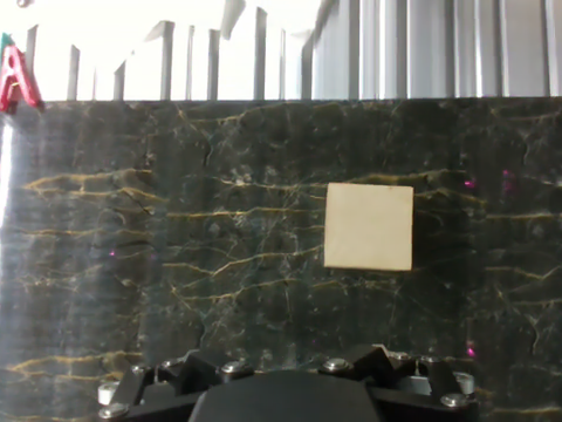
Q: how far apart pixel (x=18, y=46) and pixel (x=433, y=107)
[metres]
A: 0.359
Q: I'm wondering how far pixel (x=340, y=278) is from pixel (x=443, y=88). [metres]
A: 0.179
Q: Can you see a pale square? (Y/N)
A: Y.
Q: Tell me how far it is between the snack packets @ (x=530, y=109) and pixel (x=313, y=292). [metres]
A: Not in frame.
